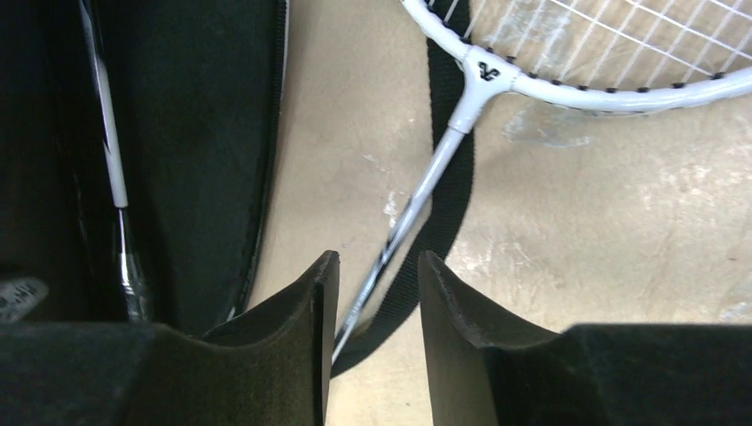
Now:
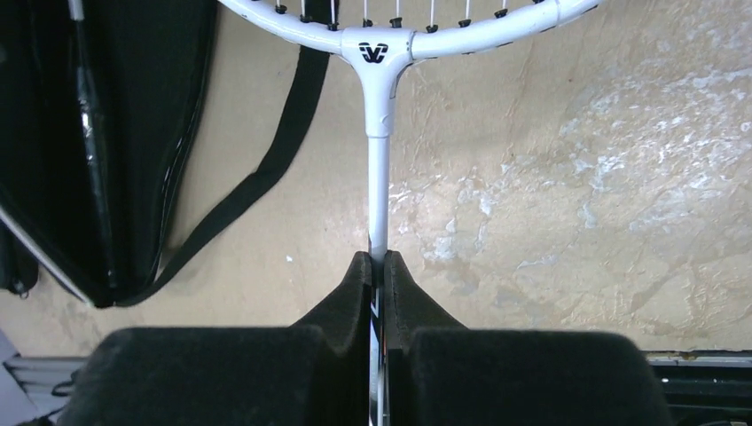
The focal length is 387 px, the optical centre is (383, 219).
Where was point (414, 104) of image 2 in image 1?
[514, 281]
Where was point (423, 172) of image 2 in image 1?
hidden
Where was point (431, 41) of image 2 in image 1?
moved
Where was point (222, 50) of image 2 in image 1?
[276, 221]
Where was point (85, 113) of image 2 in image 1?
[133, 291]
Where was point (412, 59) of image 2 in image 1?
moved
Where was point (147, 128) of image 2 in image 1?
[197, 296]
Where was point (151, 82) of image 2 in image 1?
[200, 253]
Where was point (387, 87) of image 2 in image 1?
moved
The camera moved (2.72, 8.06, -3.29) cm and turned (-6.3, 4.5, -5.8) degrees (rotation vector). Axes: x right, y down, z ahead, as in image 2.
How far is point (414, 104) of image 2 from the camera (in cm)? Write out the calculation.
Match in image 1: (514, 281)
Lens distortion: small
Without the rotation = (514, 281) rotated by (6.3, -4.5, 5.8) degrees = (475, 248)
Parallax in y = 248 - 104 = 144 px
Pixels from centre = 248 - 219 = 29 px
Depth = (focal length * move down - pixels from centre * move ahead) / parallax = (387 * 8.06 - 29 * (-3.29)) / 144 = (3119.22 - (-95.41)) / 144 = 3214.63 / 144 = 22.3 cm
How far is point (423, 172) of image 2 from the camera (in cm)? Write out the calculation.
Match in image 1: hidden, so can't triangulate
Depth: about 23.7 cm
